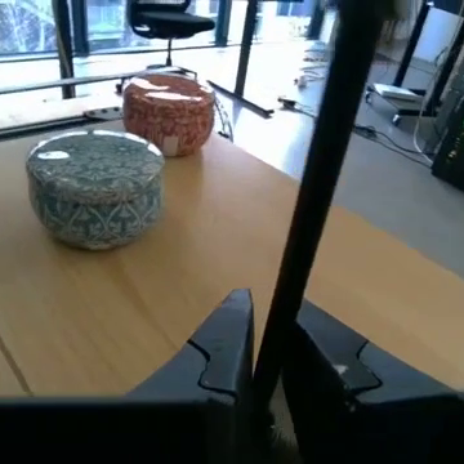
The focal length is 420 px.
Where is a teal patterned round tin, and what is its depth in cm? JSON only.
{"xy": [94, 168], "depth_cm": 18.2}
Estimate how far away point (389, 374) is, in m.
0.063
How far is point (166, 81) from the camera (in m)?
0.285
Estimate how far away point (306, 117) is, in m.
3.096
